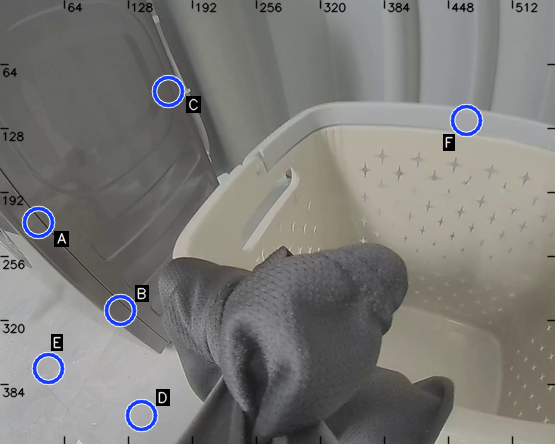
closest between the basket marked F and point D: The basket marked F.
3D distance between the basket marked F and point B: 53.1 cm.
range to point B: 35.1 cm.
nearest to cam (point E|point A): Point A.
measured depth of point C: 42.4 cm.
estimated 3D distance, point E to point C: 77.1 cm.
